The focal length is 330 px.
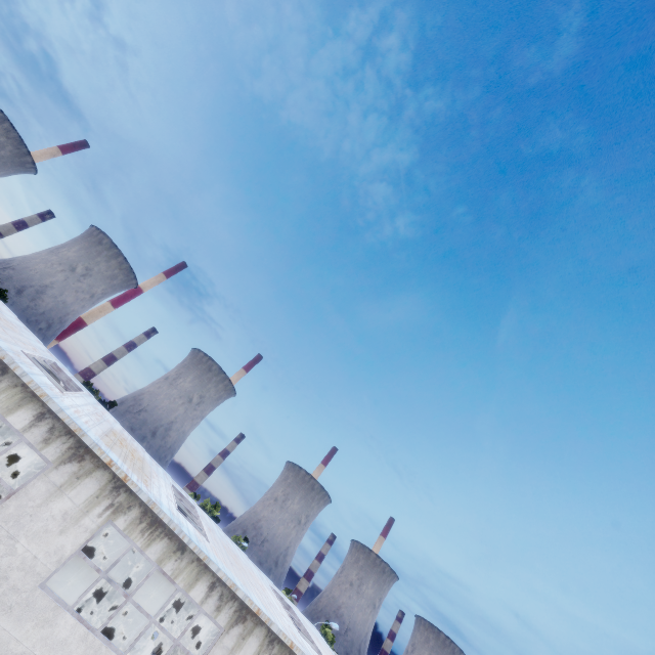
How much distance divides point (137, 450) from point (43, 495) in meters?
6.29

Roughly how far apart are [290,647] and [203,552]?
195 inches

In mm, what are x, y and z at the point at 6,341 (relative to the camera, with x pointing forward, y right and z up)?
(10773, -10555, -455)

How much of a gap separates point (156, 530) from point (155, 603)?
18.6m

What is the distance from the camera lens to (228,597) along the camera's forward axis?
11.6 m

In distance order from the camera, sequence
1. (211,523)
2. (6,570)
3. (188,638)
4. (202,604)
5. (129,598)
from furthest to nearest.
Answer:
(188,638), (211,523), (202,604), (129,598), (6,570)

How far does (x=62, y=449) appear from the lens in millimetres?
10125

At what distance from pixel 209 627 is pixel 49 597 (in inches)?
832

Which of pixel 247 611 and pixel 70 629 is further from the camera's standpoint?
pixel 247 611

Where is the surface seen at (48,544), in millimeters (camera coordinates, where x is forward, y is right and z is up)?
(9477, -8070, -6293)

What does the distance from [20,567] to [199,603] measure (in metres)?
5.33

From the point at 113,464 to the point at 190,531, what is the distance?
12.8ft

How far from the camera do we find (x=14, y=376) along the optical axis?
9930 millimetres

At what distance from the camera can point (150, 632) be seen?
2953 cm

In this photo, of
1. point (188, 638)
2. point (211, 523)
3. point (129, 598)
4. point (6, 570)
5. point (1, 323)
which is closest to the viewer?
point (6, 570)

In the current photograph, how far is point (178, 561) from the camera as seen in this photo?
36.2ft

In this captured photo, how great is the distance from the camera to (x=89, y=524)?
33.0 ft

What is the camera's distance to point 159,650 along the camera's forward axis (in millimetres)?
22625

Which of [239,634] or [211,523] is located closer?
[239,634]

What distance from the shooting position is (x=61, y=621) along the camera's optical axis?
9.27 metres

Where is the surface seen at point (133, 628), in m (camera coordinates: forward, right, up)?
(22.11, -13.09, -20.35)

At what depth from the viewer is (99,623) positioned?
69.8ft

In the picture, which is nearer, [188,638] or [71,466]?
[71,466]
